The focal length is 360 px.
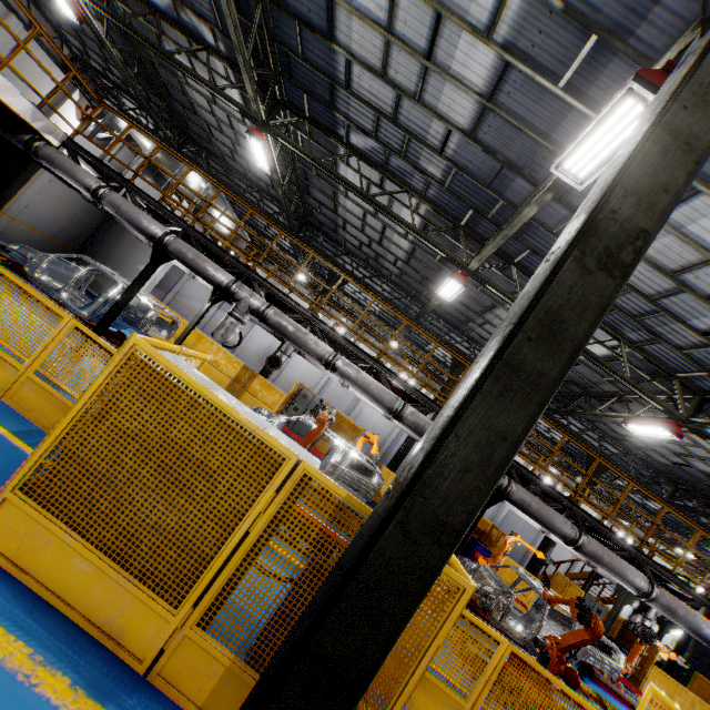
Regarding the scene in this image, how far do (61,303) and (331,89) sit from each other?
9.62 m

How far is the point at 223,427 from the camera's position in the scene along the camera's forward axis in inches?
132

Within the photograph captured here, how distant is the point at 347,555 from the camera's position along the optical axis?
2.29 m

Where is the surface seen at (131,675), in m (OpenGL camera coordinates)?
(-1.89, -2.71, -3.01)

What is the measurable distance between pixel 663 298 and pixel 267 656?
10340 mm

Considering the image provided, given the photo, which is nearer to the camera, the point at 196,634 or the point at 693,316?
the point at 196,634

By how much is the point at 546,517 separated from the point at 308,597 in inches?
279

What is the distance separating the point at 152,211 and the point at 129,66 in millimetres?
10822

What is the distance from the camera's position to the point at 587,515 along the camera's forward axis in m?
8.79

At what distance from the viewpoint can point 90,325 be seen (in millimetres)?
10289

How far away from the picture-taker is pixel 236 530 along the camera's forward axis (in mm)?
3248

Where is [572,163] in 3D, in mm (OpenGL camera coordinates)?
(3233, 2839, -5266)

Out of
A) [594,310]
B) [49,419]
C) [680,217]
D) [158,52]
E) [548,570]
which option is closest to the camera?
[594,310]

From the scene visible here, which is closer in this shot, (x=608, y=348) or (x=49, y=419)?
(x=49, y=419)

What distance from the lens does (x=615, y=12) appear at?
4.74 meters

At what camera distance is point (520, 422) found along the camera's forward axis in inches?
85.2

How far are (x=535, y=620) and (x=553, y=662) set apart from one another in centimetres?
444

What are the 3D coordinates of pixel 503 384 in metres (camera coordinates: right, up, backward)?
(0.91, -0.18, -2.19)

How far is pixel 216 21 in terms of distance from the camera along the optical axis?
9.77 m

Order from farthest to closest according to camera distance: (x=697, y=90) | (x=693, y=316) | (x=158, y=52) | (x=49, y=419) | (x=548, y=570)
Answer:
(x=548, y=570) → (x=158, y=52) → (x=693, y=316) → (x=49, y=419) → (x=697, y=90)

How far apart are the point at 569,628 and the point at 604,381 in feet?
27.5

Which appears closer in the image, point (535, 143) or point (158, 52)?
point (535, 143)

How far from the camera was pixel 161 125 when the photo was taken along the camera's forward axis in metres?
16.7
